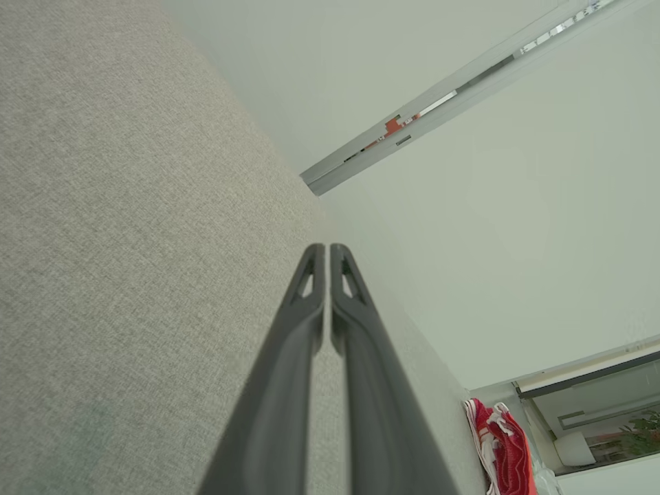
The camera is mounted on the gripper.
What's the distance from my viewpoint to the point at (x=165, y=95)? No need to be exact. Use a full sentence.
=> In this image, the depth of the point at (x=165, y=95) is roughly 28 cm.
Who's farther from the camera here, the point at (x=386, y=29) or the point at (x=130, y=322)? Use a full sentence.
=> Of the pair the point at (x=386, y=29) and the point at (x=130, y=322), the one farther out is the point at (x=386, y=29).
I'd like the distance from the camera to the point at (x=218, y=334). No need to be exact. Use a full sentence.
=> In camera coordinates, the point at (x=218, y=334) has a depth of 22 cm.
